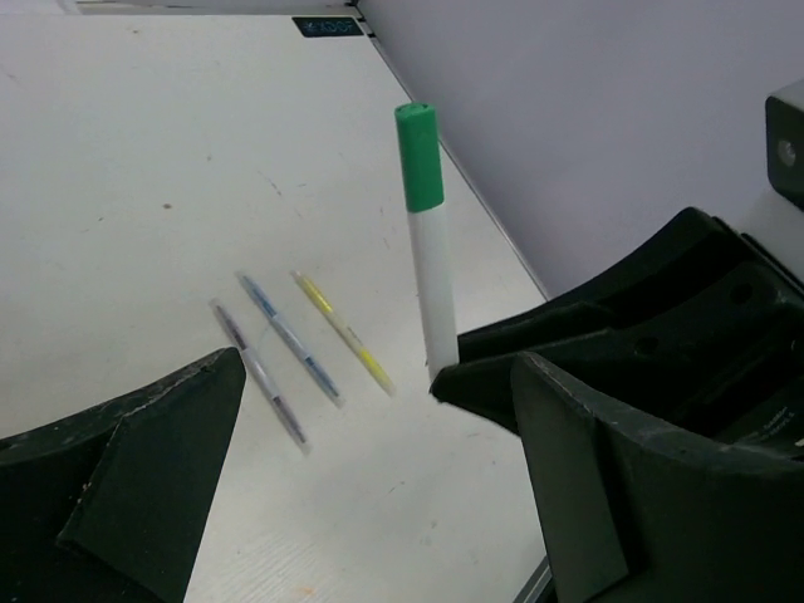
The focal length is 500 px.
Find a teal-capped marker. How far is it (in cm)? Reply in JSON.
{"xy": [417, 126], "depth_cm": 13.6}
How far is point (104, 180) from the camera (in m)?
0.419
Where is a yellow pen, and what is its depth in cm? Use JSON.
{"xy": [303, 282], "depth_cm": 47.8}
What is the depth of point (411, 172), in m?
0.143
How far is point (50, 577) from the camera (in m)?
0.071
